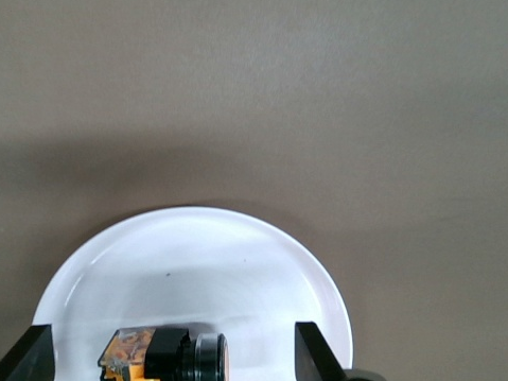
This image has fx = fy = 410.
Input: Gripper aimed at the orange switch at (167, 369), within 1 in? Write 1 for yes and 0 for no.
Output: 0
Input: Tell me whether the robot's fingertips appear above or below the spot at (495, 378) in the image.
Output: above
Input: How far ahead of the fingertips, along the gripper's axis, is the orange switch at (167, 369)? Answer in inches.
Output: about 1.7 in
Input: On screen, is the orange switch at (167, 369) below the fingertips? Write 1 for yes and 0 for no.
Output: 1
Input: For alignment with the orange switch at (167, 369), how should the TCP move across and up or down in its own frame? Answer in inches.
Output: 0.2 in left and 1.7 in down
